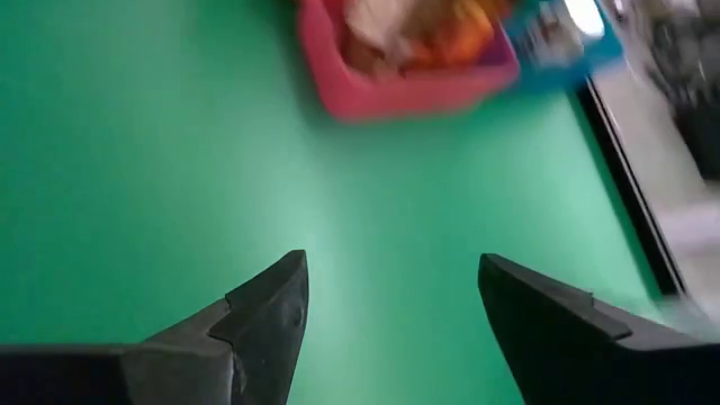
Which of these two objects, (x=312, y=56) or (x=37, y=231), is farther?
(x=312, y=56)

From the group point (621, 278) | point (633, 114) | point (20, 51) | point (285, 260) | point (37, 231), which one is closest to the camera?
point (285, 260)

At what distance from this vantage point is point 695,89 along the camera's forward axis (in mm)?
2340

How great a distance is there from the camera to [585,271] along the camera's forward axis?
1.256 ft

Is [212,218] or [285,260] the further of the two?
[212,218]

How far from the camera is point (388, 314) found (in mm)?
291

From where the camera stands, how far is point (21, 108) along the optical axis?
0.24 meters

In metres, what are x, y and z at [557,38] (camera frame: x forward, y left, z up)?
(0.343, -0.181, 0.158)

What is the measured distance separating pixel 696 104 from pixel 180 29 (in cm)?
286.0

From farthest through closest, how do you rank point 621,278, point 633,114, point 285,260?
point 633,114
point 621,278
point 285,260

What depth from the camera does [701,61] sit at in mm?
2366

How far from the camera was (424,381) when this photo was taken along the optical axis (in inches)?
11.19

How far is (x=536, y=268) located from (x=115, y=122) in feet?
1.26

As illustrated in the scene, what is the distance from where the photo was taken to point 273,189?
288 mm

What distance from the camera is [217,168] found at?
27.7 centimetres

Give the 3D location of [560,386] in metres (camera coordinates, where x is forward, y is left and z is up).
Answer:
(0.071, -0.038, -0.036)

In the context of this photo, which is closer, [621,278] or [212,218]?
[212,218]

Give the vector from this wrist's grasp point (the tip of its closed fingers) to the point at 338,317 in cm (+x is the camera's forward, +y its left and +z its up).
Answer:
(16.6, 3.2, -6.7)

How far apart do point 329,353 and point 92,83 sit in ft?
0.86

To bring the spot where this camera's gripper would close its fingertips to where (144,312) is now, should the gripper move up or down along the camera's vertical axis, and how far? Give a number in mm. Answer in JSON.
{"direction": "down", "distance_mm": 50}

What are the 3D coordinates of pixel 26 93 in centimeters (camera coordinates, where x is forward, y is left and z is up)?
(24.5, 23.1, 7.5)

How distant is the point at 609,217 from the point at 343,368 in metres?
0.35

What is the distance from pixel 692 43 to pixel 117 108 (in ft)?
11.31

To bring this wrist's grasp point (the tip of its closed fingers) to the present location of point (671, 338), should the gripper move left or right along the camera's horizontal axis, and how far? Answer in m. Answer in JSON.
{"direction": "right", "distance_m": 0.039}

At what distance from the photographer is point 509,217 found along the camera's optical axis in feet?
1.21

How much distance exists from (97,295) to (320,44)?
23.6 cm

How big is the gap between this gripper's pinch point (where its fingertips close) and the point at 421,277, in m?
0.21
